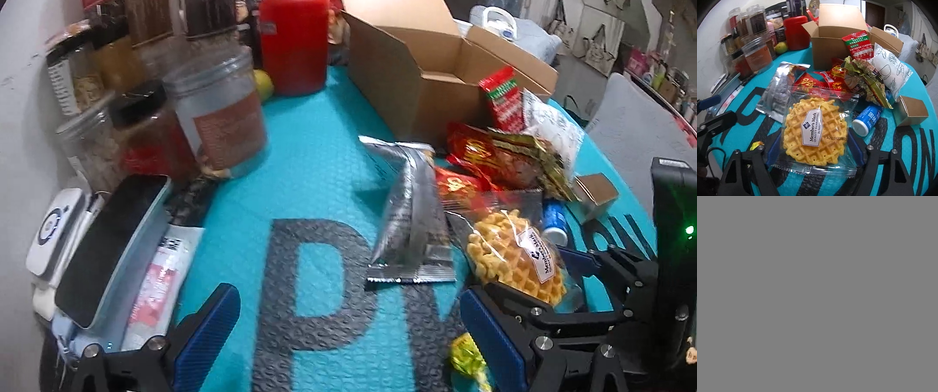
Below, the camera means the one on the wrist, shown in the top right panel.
distance the red-green sachet at <859, 43> and the white pillow pack at <891, 70>
Report lengths in cm. No need to be exact. 8
Tell me the distance from the camera to the silver packet at <778, 93>. Report lengths in cm. No need to be exact. 14
Looking at this photo, is the open cardboard box at <826, 49> farther from the camera than the white pillow pack at <891, 70>? Yes
If I'm looking through this camera, how far away is the red-green sachet at <859, 43> (cm)? No need to be exact. 14
